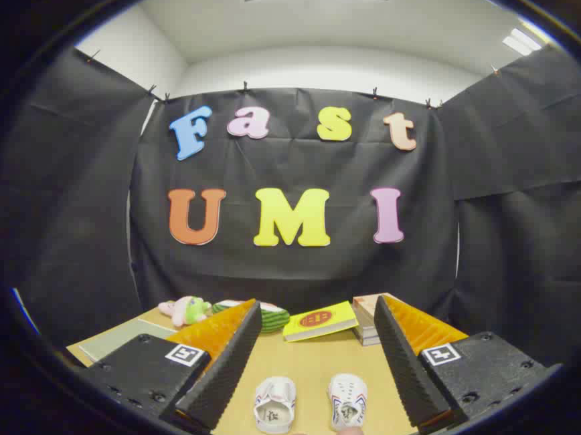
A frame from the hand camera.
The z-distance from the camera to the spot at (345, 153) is 99.5 cm.
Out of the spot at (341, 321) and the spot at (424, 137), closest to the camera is the spot at (341, 321).
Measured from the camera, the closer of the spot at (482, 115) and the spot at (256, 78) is the spot at (482, 115).
